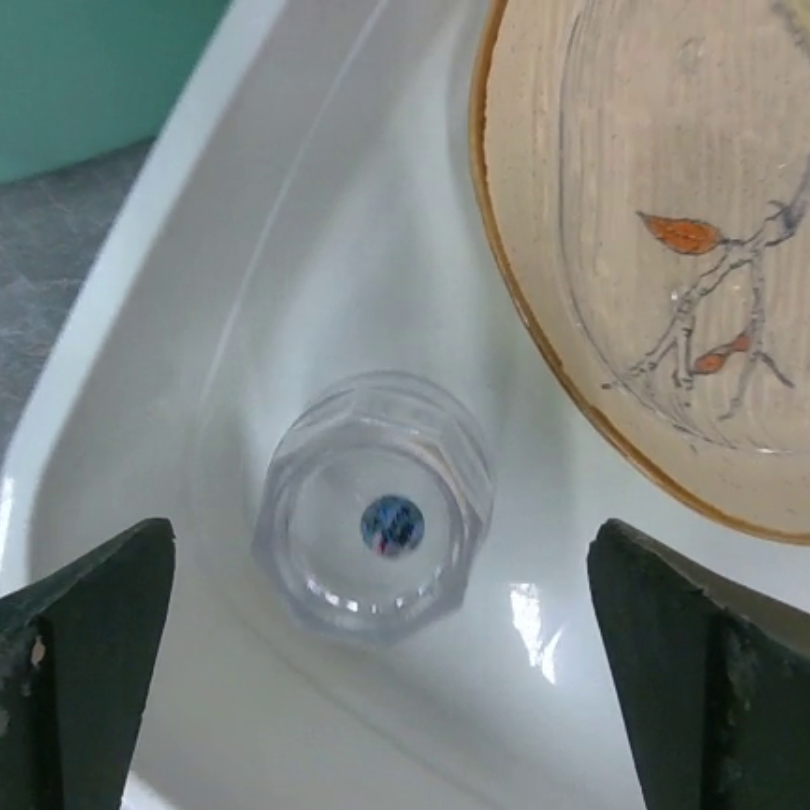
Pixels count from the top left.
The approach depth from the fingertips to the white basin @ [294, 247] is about 8.0 cm.
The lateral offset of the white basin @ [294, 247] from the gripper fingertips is 2.1 cm to the left.
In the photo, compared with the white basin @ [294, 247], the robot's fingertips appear lower.
